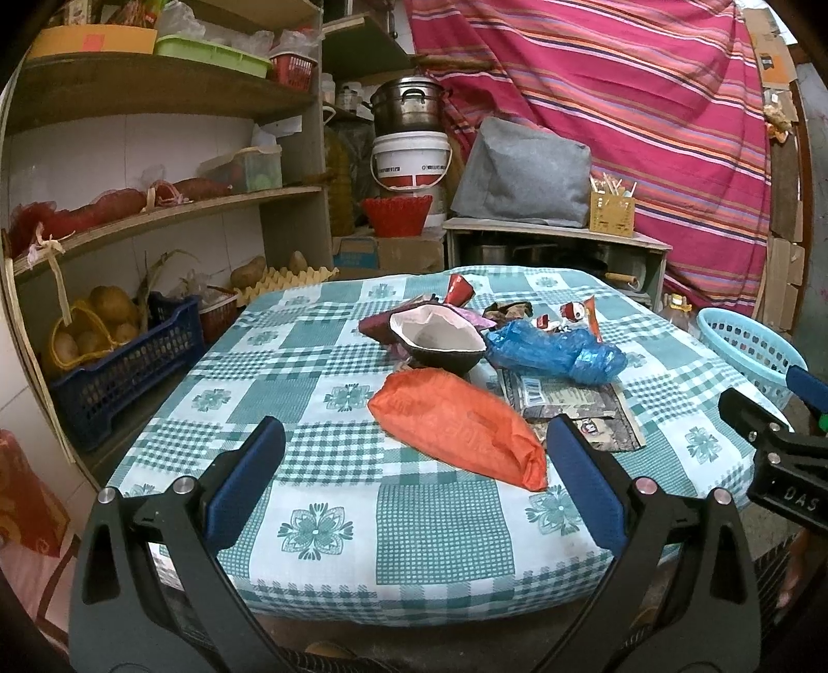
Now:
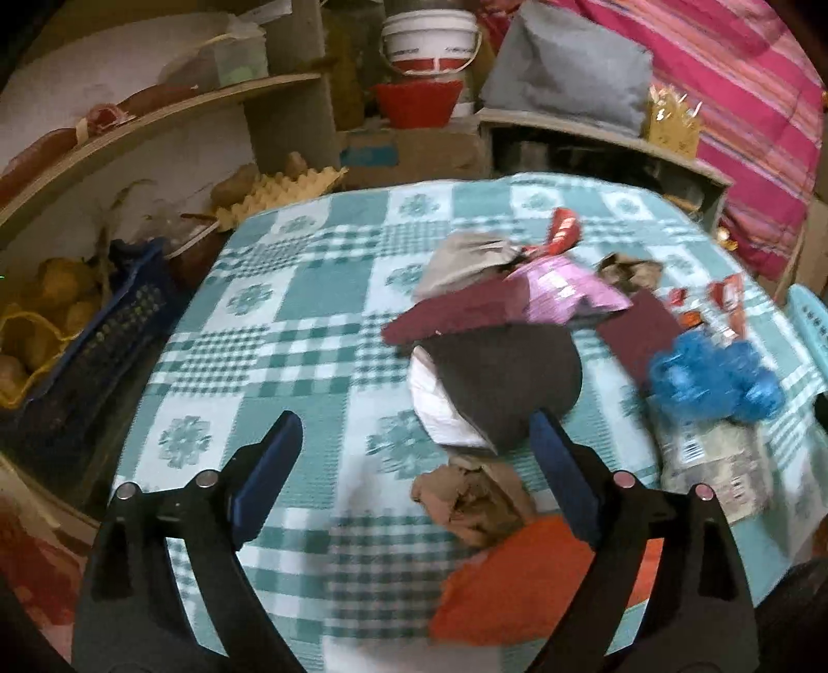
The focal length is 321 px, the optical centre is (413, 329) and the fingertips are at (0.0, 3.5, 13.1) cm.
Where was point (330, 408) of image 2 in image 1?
[307, 384]
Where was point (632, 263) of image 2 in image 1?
[506, 307]
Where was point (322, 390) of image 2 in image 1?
[304, 377]
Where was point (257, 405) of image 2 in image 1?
[263, 383]
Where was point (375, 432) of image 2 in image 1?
[330, 393]
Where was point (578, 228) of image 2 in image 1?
[468, 292]
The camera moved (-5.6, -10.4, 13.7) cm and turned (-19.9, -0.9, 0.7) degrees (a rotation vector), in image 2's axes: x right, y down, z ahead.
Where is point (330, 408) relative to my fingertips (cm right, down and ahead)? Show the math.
Same point in image 1: (307, 384)
Lens distortion: small
Without the rotation = (307, 384) rotated by (19.9, 0.9, -0.7) degrees = (313, 273)
Disparity in y = 273 − 408 = -135 px
Pixels from centre = 273 − 329 = -56 px
Depth = (focal length × move down − pixels from centre × move ahead) / disparity = (321 × (-10.4) − (-56) × 13.7) / (-135) = (-3338.4 − (-767.2)) / (-135) = -2571.2 / (-135) = 19.0 cm
Right of the camera ≈ -5.2 cm
Down from the camera ≈ 4.9 cm
From the fingertips = (right, down, depth) − fingertips = (-5.2, 4.9, 19.0) − (0.0, 3.5, 13.1) = (-5.2, 1.4, 5.9) cm
Is that point where the fingertips would close? no
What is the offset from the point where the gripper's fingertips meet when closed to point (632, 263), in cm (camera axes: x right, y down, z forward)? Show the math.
Same point in image 1: (506, 307)
Lens distortion: too large to triangulate
Depth ≈ 21.0 cm
Right of the camera ≈ 17.6 cm
Down from the camera ≈ -5.3 cm
From the fingertips = (right, down, depth) − fingertips = (17.6, -5.3, 21.0) − (0.0, 3.5, 13.1) = (17.6, -8.8, 7.9) cm
Is that point where the fingertips would close? no
